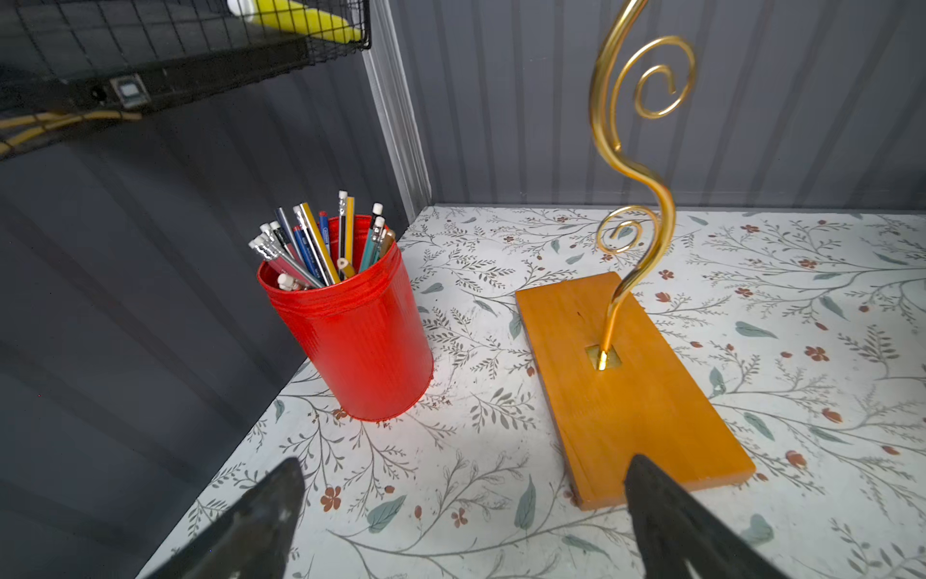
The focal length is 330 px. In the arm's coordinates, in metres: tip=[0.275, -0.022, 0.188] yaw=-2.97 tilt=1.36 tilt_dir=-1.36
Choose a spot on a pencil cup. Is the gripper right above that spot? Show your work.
Pencil cup: at (360, 340)
Going straight down, the gripper lands: below the picture
Gap right in the picture ≈ -0.090 m
Gap up in the picture ≈ 0.132 m
Picture right, in the arm's axes = (cos(yaw), sin(yaw)) = (cos(-2.97), sin(-2.97)) = (-0.985, -0.171)
Picture up, in the arm's axes = (-sin(yaw), cos(yaw)) = (0.171, -0.985)
Move = gap right × picture right + gap up × picture up = -0.090 × (-0.985, -0.171) + 0.132 × (0.171, -0.985) = (0.111, -0.115) m
Goal = tip + move = (0.275, -0.022) + (0.111, -0.115) = (0.386, -0.137) m
Distance to move = √(0.111² + (-0.115)²) = 0.160 m
Lined up (within 0.02 m)? 0.160 ≥ 0.02, so no
